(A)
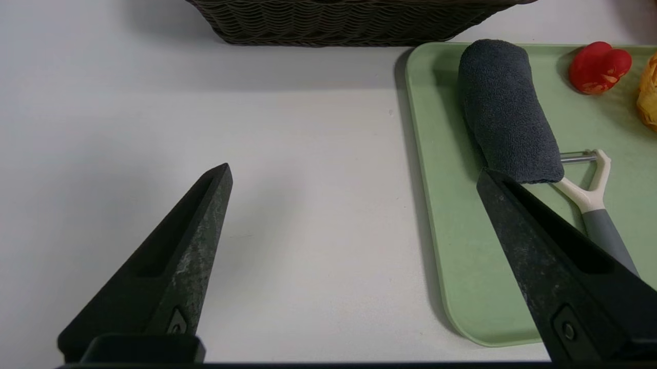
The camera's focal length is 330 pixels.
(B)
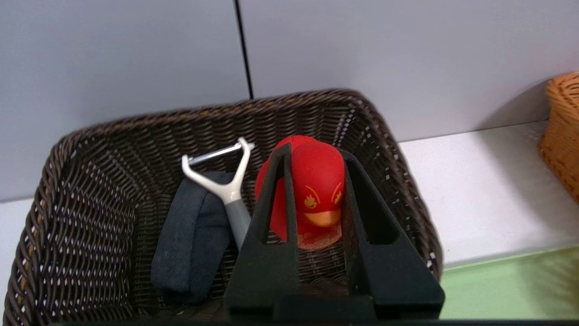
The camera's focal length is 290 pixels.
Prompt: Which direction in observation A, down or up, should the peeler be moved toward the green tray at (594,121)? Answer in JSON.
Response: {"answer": "up"}

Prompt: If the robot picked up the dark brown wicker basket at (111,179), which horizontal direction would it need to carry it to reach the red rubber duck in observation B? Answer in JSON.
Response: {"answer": "right"}

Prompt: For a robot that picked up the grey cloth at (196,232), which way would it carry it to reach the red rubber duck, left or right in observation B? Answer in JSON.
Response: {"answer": "right"}

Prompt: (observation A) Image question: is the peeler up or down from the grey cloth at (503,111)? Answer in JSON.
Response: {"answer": "down"}

